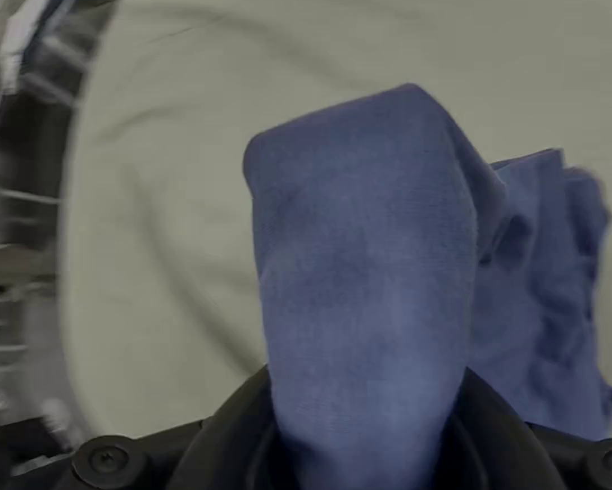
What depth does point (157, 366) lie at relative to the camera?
258 mm

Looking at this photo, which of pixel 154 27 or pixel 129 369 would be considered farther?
pixel 154 27

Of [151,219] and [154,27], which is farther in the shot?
[154,27]

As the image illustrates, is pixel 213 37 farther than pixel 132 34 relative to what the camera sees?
No

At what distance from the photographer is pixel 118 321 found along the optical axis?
0.279 meters

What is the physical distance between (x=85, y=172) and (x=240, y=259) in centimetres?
24.7

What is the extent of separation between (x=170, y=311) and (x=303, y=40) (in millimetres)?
257

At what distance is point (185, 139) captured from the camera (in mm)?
267

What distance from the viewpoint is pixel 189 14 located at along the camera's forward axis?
11.58 inches

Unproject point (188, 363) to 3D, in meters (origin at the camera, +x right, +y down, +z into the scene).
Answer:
(-0.099, 0.098, 0.246)

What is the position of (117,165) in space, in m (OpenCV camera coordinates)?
(-0.206, -0.076, 0.302)

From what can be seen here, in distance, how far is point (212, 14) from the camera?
282mm

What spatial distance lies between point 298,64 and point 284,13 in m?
0.069

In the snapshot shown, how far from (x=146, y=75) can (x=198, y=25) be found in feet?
0.263

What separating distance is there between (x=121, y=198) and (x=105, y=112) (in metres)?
0.124

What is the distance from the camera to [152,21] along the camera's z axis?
1.040 feet

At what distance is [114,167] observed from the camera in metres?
0.303

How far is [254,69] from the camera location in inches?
9.95

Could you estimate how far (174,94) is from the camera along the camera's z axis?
282 millimetres

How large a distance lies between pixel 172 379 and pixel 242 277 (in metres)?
0.117

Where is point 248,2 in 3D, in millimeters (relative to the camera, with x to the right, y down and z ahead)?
(-72, -245, 265)
